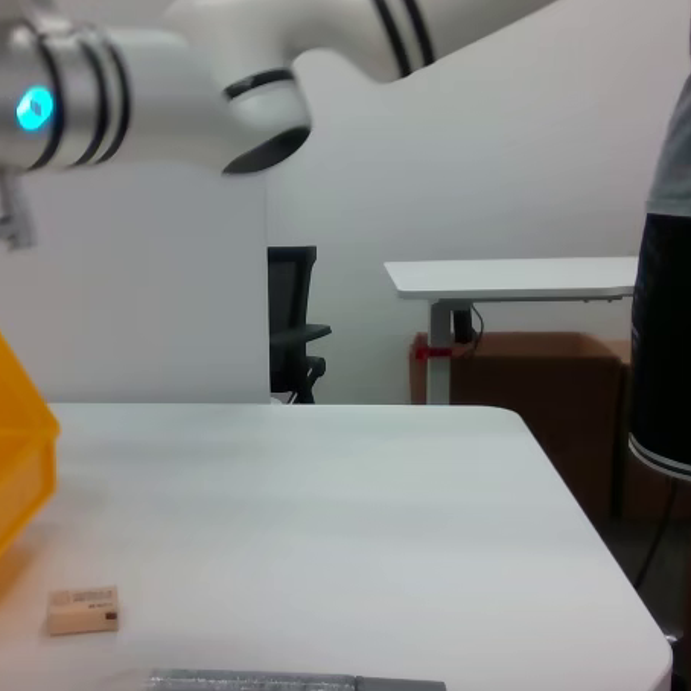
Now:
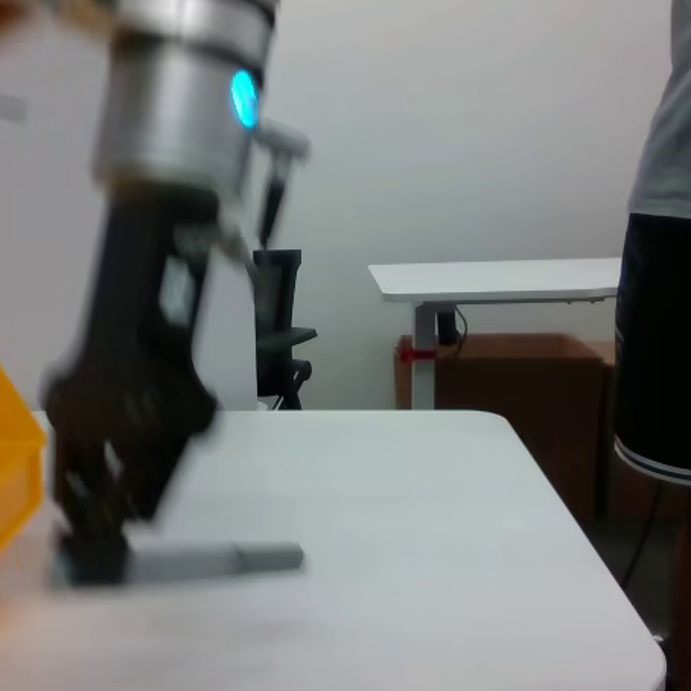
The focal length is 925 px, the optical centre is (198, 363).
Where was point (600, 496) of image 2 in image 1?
[615, 497]
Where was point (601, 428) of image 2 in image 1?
[618, 427]
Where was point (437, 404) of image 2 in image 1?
[452, 400]
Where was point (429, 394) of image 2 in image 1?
[445, 392]
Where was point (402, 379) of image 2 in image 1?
[417, 377]
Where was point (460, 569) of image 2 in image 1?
[468, 561]
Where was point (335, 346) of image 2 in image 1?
[351, 343]
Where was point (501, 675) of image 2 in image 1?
[506, 664]
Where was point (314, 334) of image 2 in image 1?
[328, 330]
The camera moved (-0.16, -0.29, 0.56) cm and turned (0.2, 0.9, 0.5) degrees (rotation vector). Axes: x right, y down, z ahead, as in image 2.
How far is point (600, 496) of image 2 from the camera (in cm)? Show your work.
In image 1: (615, 497)
Lens distortion: small
With the camera's turn undone = (615, 497) rotated by (-0.2, -0.9, -0.5) degrees = (599, 496)
Disparity in x = 599 − 600 = -1 px, too small to triangulate
Depth ≈ 246.3 cm
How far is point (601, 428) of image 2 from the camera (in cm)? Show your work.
In image 1: (618, 427)
Lens distortion: small
With the camera's turn undone = (618, 427) rotated by (-0.2, -0.9, -0.5) degrees = (601, 426)
Disparity in y = 426 − 428 = -2 px, too small to triangulate
Depth ≈ 242.5 cm
